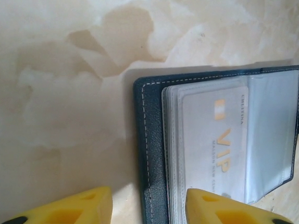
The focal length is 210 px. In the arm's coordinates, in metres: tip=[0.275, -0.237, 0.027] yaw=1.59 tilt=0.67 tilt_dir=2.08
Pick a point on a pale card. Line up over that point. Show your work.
Pale card: pixel (213, 147)
Spot straight below the gripper: (137, 188)
Gap right in the picture ≈ 0.044 m
Gap up in the picture ≈ 0.017 m
Picture right, in the arm's axes = (cos(yaw), sin(yaw)) = (cos(1.59), sin(1.59)) = (-0.019, 1.000)
Picture up, in the arm's axes = (-sin(yaw), cos(yaw)) = (-1.000, -0.019)
Move = gap right · picture right + gap up · picture up = 0.044 · (-0.019, 1.000) + 0.017 · (-1.000, -0.019) = (-0.018, 0.044) m
Goal = tip + move = (0.275, -0.237) + (-0.018, 0.044) = (0.257, -0.193) m
Length of the move = √((-0.018)² + 0.044²) = 0.048 m
Lined up already (within 0.02 m)? 0.048 ≥ 0.02, so no
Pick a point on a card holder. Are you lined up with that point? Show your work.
Card holder: pixel (150, 152)
Spot straight below the gripper: (137, 188)
Gap right in the picture ≈ 0.005 m
Gap up in the picture ≈ 0.019 m
Picture right, in the arm's axes = (cos(yaw), sin(yaw)) = (cos(1.59), sin(1.59)) = (-0.019, 1.000)
Picture up, in the arm's axes = (-sin(yaw), cos(yaw)) = (-1.000, -0.019)
Move = gap right · picture right + gap up · picture up = 0.005 · (-0.019, 1.000) + 0.019 · (-1.000, -0.019) = (-0.019, 0.005) m
Goal = tip + move = (0.275, -0.237) + (-0.019, 0.005) = (0.256, -0.232) m
Length of the move = √((-0.019)² + 0.005²) = 0.01965 m
Lined up (within 0.02 m)? 0.01965 < 0.02, so yes
